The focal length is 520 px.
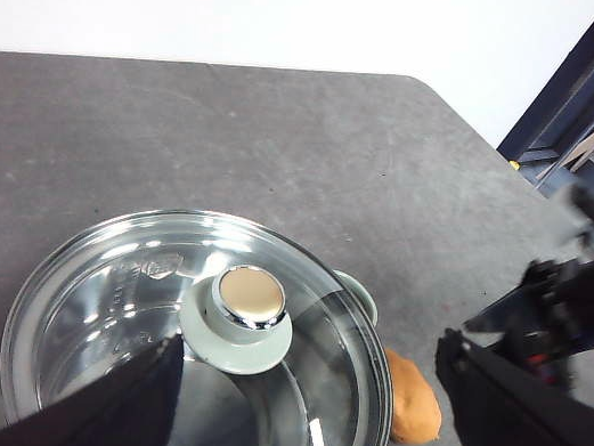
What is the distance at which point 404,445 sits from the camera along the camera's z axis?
1.610ft

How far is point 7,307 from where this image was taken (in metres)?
0.441

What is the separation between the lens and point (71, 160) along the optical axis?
59.0 cm

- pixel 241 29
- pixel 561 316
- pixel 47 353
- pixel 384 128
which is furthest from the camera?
pixel 384 128

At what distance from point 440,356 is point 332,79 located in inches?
36.35

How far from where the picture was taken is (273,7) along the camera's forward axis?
0.833 meters

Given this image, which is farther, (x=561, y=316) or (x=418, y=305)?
(x=418, y=305)

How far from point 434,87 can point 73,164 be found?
35.68 inches

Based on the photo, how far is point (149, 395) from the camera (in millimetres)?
108

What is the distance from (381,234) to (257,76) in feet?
1.212

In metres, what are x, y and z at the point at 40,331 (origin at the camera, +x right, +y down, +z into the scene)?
(-0.149, 0.063, 0.306)

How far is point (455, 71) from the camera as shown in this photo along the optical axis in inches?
48.58

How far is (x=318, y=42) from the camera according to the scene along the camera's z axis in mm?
944

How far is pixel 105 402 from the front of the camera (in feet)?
0.308

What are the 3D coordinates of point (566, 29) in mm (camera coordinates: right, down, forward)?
(691, -498, 1336)

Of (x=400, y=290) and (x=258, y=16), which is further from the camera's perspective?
(x=258, y=16)

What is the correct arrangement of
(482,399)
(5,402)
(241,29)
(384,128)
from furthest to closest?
(384,128) > (241,29) > (5,402) > (482,399)

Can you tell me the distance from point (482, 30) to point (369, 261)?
2.509 feet

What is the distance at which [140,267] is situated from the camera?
1.211 feet

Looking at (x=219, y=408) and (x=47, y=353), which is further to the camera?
(x=219, y=408)

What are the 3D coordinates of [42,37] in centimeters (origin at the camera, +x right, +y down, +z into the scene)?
(-31.9, -23.3, 67.5)

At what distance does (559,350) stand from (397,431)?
16.7 cm

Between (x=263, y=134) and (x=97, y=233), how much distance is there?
458 mm
